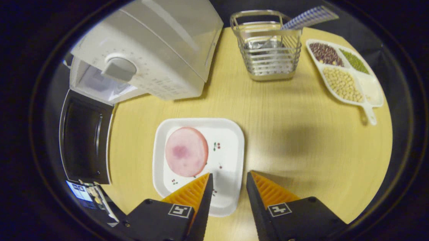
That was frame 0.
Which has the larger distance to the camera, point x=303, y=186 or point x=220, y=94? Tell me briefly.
Point x=220, y=94, I'd say.

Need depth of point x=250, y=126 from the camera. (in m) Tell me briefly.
Looks like 0.201 metres.

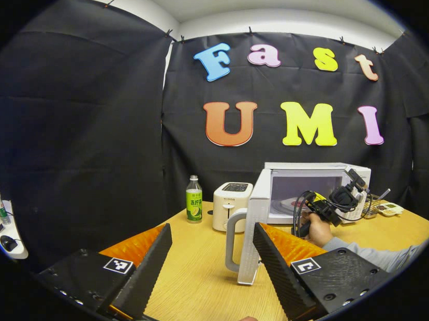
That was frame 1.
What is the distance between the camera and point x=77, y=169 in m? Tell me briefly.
About 0.554 metres.

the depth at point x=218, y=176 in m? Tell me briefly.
Roughly 0.931 metres.

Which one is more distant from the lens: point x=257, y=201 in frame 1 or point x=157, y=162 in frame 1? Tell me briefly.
Point x=157, y=162 in frame 1 is farther.

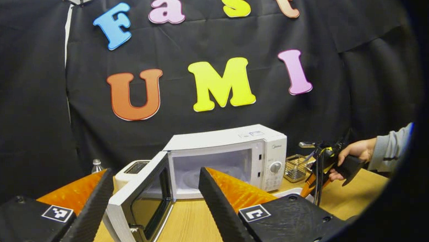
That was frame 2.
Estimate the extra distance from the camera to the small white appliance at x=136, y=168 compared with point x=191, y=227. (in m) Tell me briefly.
0.147 metres farther.

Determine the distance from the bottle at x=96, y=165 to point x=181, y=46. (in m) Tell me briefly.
Straight line: 0.776 metres.

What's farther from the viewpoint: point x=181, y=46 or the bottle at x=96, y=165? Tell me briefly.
Point x=181, y=46 lies farther out.

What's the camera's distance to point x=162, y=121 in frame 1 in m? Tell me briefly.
1.006 metres or so.

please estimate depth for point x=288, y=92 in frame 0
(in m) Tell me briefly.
The depth is 0.192 metres.

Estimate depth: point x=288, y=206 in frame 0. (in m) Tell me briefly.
About 0.056 metres.

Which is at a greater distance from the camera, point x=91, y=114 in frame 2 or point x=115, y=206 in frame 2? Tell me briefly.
Point x=91, y=114 in frame 2 is further.

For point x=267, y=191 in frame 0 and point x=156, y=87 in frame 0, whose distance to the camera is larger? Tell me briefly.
Point x=156, y=87 in frame 0 is further away.

